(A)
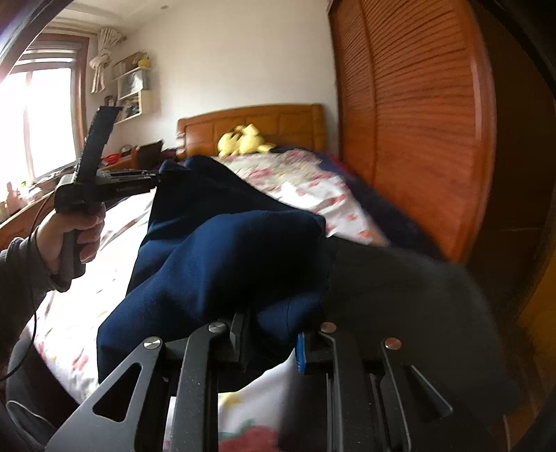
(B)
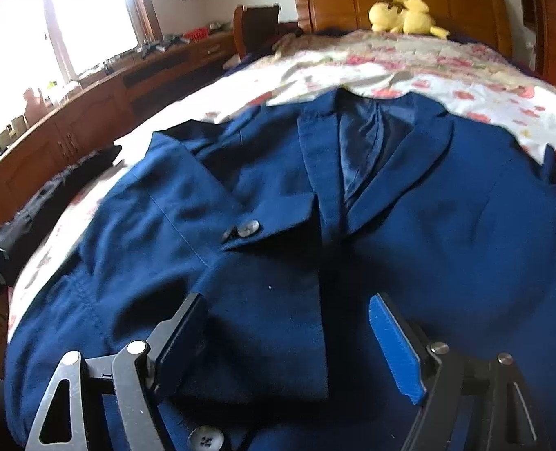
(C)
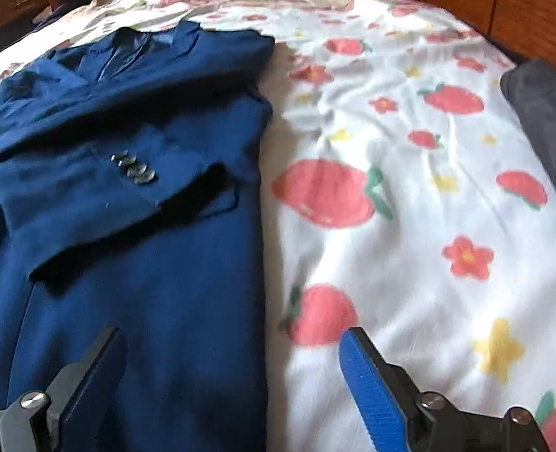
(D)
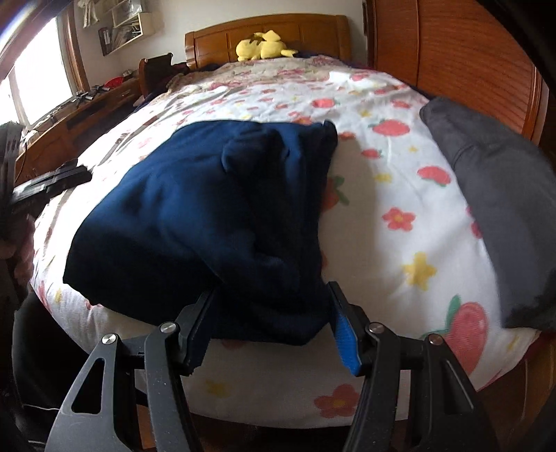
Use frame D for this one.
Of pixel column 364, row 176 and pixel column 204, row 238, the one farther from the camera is pixel column 364, row 176.
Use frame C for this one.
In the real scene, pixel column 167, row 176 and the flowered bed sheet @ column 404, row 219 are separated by 14.5 cm, point to point.
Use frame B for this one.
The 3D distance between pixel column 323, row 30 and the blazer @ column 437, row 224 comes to 157.3 cm.
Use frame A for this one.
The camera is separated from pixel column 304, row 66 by 148.0 cm.
